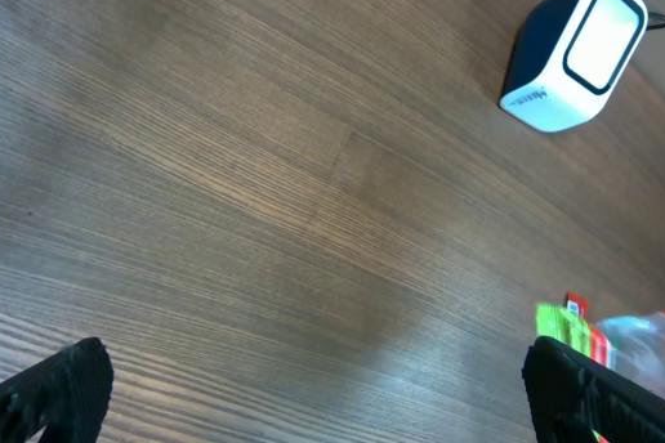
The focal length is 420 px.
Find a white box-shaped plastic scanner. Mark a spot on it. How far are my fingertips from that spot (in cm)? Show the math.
Where the fingertips would meet: at (316, 360), depth: about 9.5 cm
White box-shaped plastic scanner: at (584, 28), depth: about 37.0 cm
Forward = object depth - fingertip depth = 37.0 - 9.5 = 27.5 cm
Right of the fingertips: about 23.7 cm
Down from the fingertips: about -19.8 cm
Straight-line distance = sqrt(forward^2 + right^2 + down^2) = sqrt(27.5^2 + 23.7^2 + (-19.8)^2) = 41.4 cm
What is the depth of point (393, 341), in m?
0.375
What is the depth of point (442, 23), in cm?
39.9
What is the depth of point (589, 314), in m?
0.493
